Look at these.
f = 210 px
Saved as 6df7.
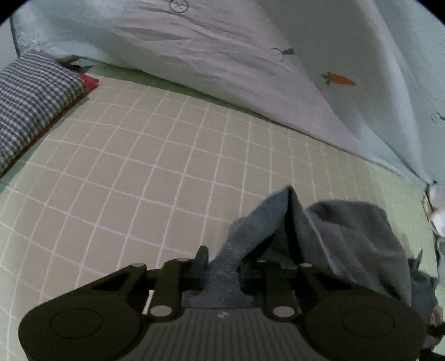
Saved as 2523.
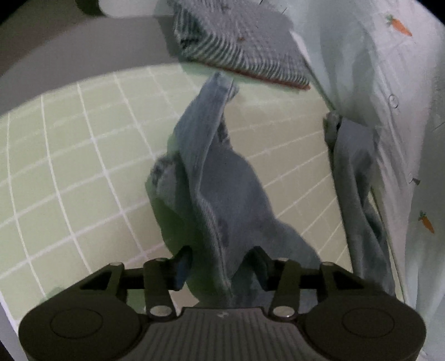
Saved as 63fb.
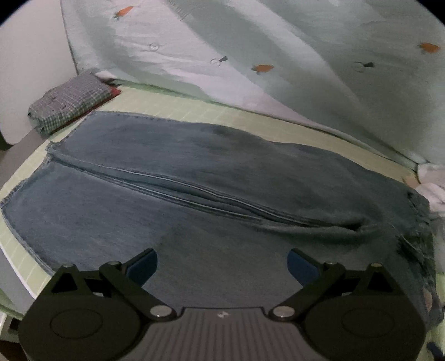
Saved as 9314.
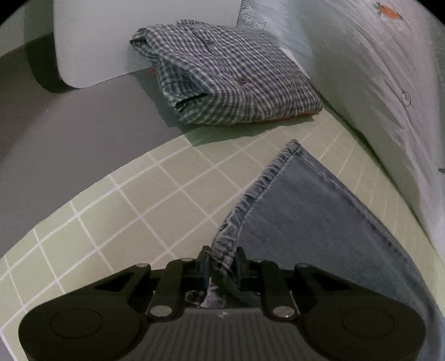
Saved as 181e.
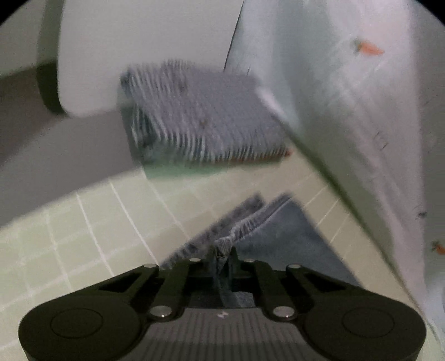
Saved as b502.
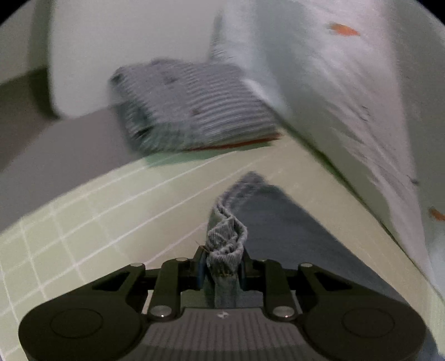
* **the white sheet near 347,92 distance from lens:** 12.3 inches
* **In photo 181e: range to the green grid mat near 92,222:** 7.1 inches
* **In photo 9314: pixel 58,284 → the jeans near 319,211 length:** 10.7 inches
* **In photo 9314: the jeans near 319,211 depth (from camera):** 8.7 inches
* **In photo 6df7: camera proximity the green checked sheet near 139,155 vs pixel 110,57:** the green checked sheet near 139,155
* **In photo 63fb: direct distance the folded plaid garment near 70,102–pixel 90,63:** 9.7 inches
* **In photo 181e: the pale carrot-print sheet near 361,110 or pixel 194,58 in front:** the pale carrot-print sheet near 361,110
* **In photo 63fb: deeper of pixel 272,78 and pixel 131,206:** pixel 272,78
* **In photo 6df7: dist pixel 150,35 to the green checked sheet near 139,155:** 8.5 inches
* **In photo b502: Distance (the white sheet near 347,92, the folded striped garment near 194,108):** 11.8 inches
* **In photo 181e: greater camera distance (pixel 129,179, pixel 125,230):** pixel 129,179
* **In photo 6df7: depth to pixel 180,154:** 10.8 inches
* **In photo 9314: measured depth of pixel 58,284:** 4.8 inches
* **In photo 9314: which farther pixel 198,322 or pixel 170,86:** pixel 170,86
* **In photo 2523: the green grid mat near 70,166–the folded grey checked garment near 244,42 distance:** 12.0 inches
